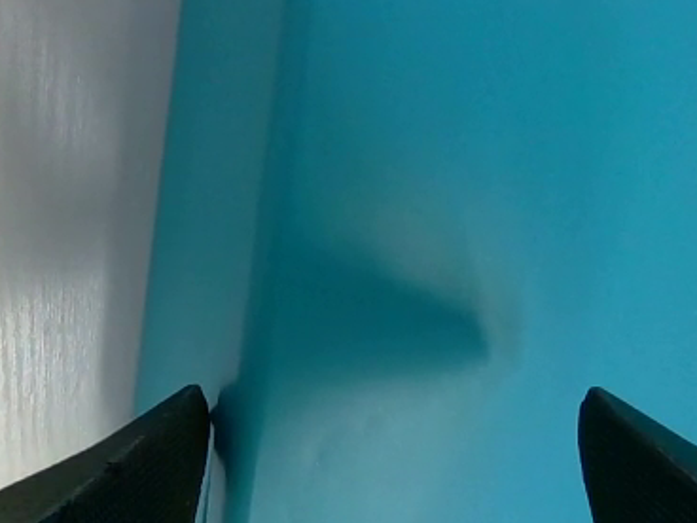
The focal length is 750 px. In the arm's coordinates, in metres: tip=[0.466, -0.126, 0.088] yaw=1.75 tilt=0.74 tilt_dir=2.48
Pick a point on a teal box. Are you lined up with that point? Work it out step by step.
Teal box: at (519, 235)
Spot straight below the gripper: (385, 400)
Offset right in the picture: about 0.033 m
Offset up in the picture: about 0.030 m
Picture right, in the arm's axes = (cos(yaw), sin(yaw)) = (cos(1.75), sin(1.75)) = (-0.178, 0.984)
Picture up, in the arm's axes = (-sin(yaw), cos(yaw)) = (-0.984, -0.178)
Move = offset right * picture right + offset up * picture up = 0.033 * (-0.178, 0.984) + 0.030 * (-0.984, -0.178) = (-0.035, 0.027) m
Goal = tip + move = (0.466, -0.126) + (-0.035, 0.027) = (0.431, -0.099) m
Length of the move = sqrt((-0.035)^2 + 0.027^2) = 0.044 m
Lined up (within 0.02 m)? 0.044 >= 0.02, so no
